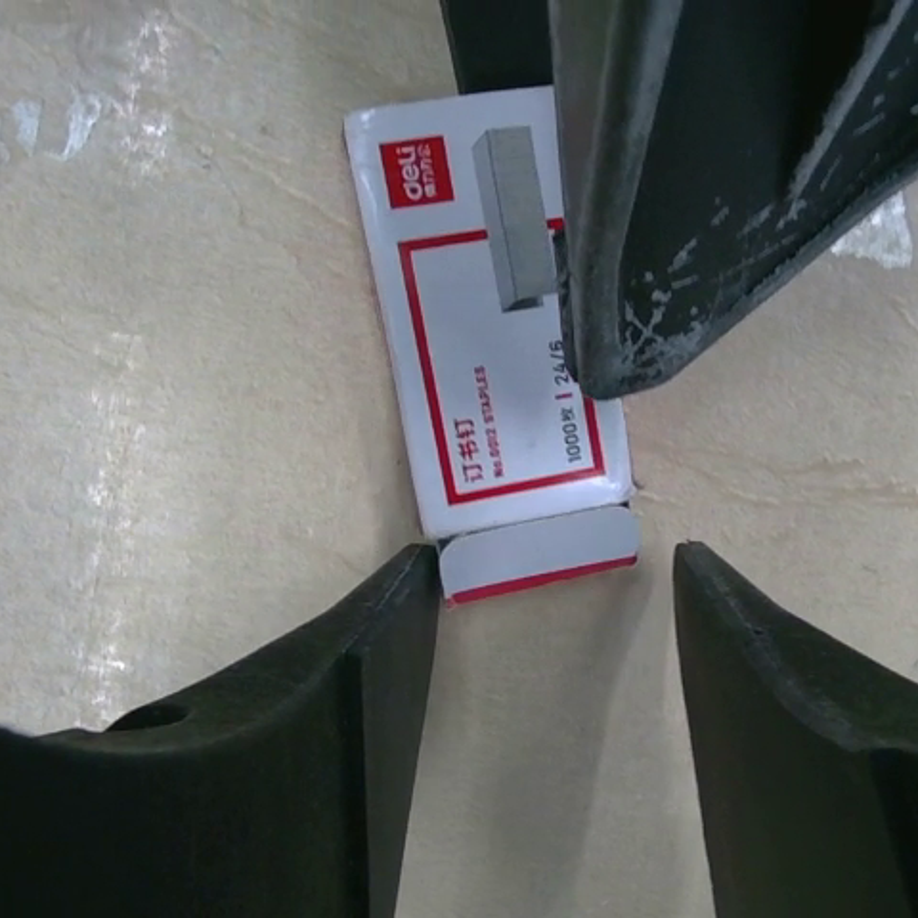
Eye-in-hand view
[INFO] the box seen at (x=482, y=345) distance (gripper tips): 4.0 cm
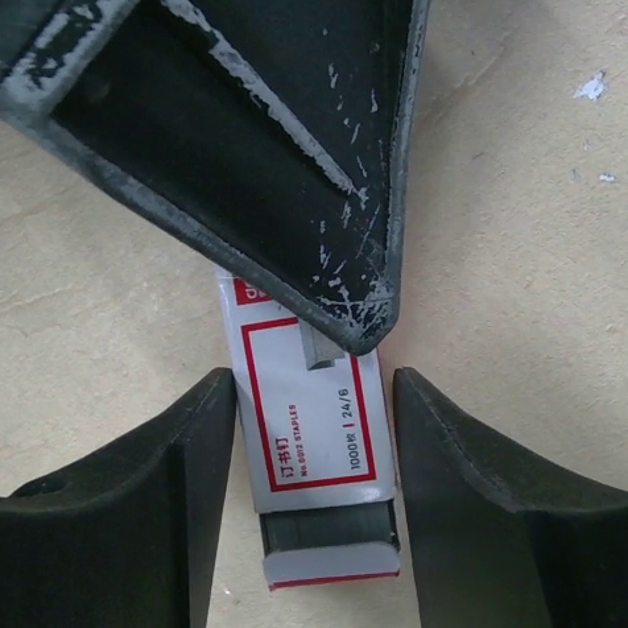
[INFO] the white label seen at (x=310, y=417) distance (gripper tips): 1.3 cm
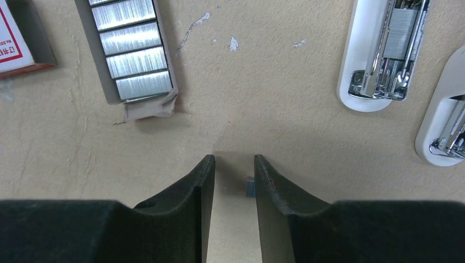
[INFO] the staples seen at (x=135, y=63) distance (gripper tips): 8.1 cm
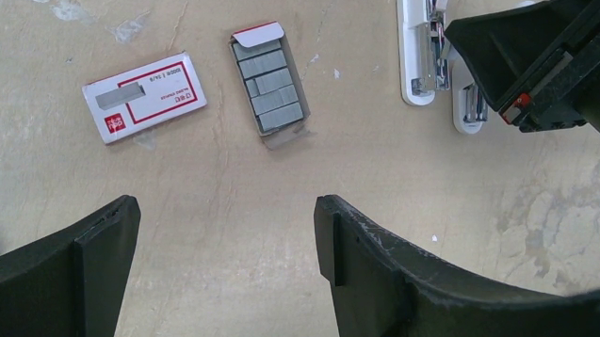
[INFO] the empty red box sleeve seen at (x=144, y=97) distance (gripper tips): 12.6 cm
